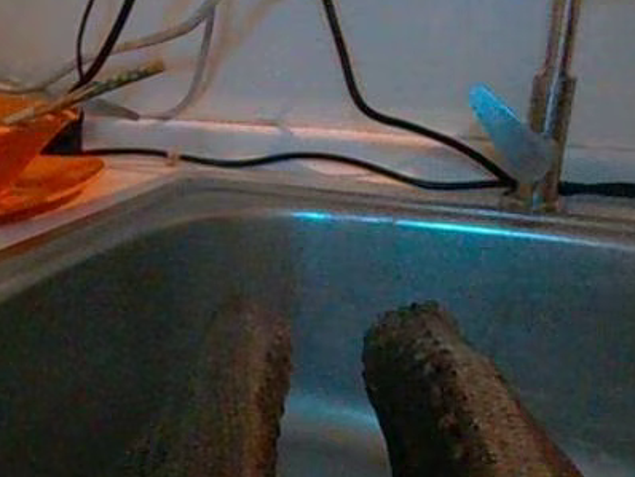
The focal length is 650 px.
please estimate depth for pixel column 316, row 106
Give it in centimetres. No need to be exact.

52 centimeters.

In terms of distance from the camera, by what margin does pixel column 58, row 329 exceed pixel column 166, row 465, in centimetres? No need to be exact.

26 centimeters.

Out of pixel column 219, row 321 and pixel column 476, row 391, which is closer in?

Pixel column 476, row 391.

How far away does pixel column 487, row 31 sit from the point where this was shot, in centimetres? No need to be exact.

47 centimeters.

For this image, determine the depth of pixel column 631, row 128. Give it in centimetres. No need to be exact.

46 centimeters.

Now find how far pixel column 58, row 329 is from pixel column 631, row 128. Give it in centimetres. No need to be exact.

40 centimeters.

